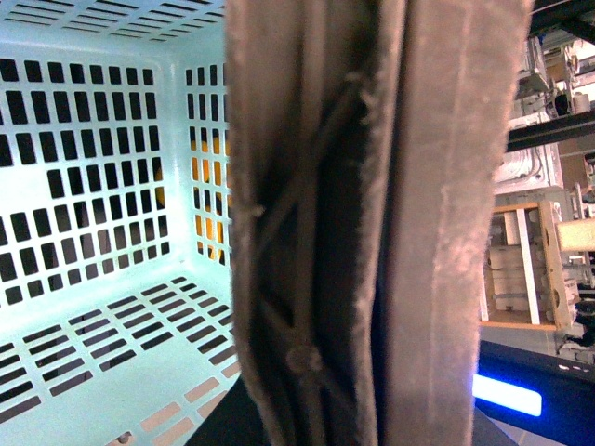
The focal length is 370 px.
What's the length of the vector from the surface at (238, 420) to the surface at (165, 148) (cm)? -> 29.2 cm
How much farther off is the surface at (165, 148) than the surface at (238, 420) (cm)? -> 24.9 cm
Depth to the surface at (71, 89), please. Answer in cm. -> 26.4 cm
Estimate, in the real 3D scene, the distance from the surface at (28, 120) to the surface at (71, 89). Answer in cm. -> 3.6 cm
